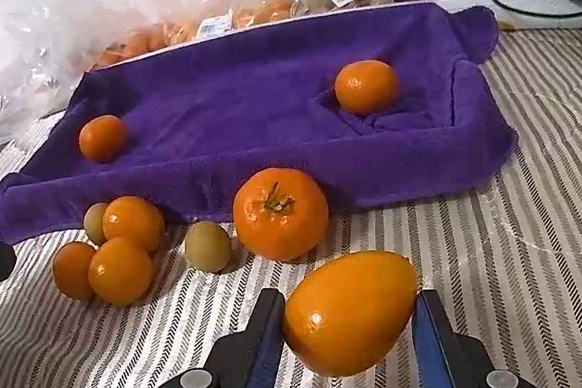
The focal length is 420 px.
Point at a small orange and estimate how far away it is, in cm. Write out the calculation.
Location: (365, 88)
Edges: (335, 95), (398, 79)
Apparent size = sqrt((398 - 335)**2 + (95 - 79)**2) = 65 px
Real size ~ 4.0 cm
Depth = focal length * real size / apparent size = 420 * 4.0 / 65 = 25.8 cm
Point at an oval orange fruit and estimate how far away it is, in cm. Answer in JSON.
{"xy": [349, 310], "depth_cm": 10.3}
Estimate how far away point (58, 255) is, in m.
0.187
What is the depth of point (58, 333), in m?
0.179
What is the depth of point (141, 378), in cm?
15.2
